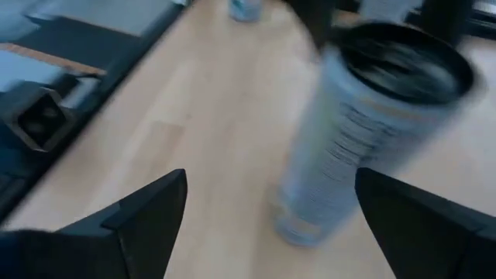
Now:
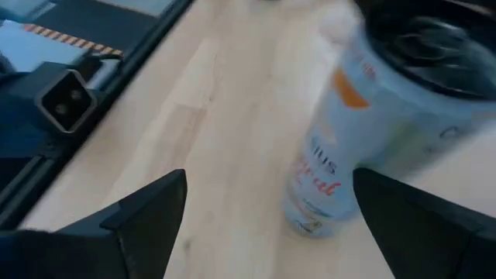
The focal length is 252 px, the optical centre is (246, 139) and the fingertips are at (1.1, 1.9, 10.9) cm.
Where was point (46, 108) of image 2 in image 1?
[20, 127]
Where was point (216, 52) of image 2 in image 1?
[195, 71]
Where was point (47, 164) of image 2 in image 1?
[18, 184]
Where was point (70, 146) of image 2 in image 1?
[41, 165]
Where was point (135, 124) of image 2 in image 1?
[111, 141]
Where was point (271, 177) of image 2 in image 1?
[253, 188]
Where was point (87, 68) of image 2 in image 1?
[63, 87]
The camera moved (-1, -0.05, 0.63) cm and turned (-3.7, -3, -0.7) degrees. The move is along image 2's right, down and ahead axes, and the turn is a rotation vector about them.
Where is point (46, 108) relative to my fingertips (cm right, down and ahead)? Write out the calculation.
Same point in image 1: (20, 127)
Lens distortion: small
Corrected for the turn = (20, 127) rotated by (3.7, 3, 0.7) degrees = (42, 109)
Disparity in x = 42 − 46 = -4 px, too small to triangulate
Depth by eye ≈ 19.3 cm
Right of the camera ≈ -15.5 cm
Down from the camera ≈ -2.3 cm
From the fingertips = (right, down, depth) − fingertips = (-15.5, -2.3, 19.3) − (1.1, 1.9, 10.9) = (-16.6, -4.2, 8.4) cm
Is that point where the fingertips would close? no
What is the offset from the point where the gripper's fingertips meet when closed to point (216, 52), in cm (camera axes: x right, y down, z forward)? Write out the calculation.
Same point in image 1: (195, 71)
Lens distortion: small
Corrected for the turn = (195, 71) rotated by (3.7, 3, 0.7) degrees = (209, 53)
Disparity in x = 209 − 216 = -7 px, too small to triangulate
Depth by eye ≈ 31.7 cm
Right of the camera = (x − centre x) × depth ÷ focal length = (216 − 246) × 31.7 ÷ 252 = -3.8 cm
Down from the camera = (y − centre y) × depth ÷ focal length = (52 − 139) × 31.7 ÷ 252 = -10.9 cm
From the fingertips = (right, down, depth) − fingertips = (-3.8, -10.9, 31.7) − (1.1, 1.9, 10.9) = (-4.9, -12.8, 20.8) cm
Is that point where the fingertips would close? no
